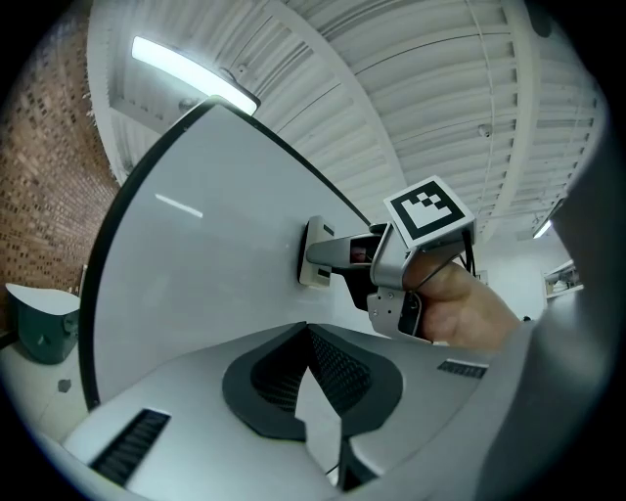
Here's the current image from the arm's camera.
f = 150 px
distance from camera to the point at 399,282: 119 millimeters.
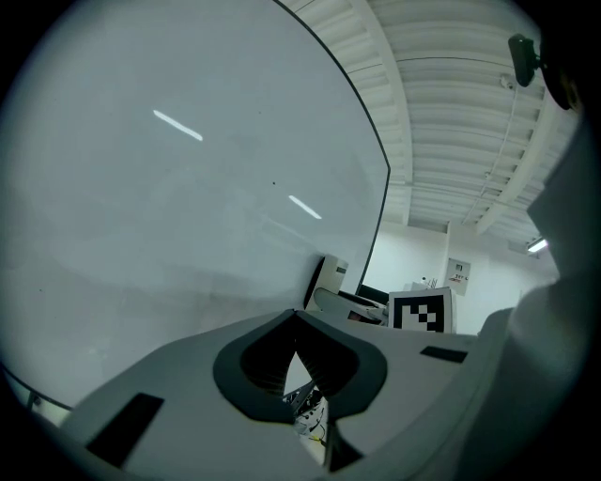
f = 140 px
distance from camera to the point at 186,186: 121 millimeters.
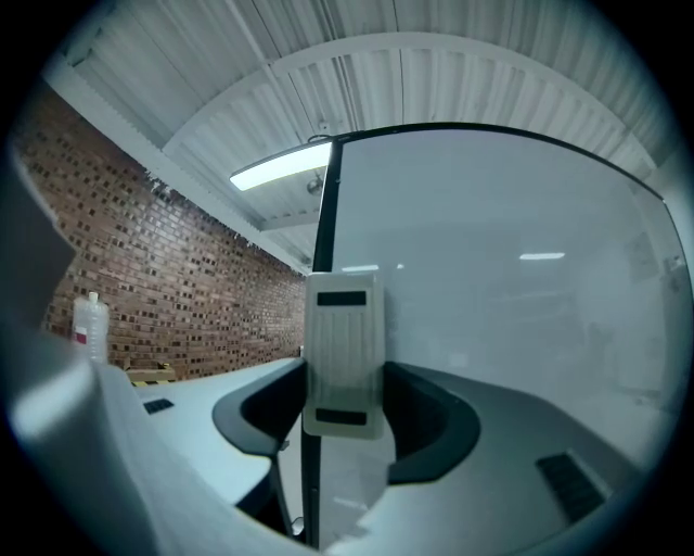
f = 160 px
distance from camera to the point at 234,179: 1151 millimeters.
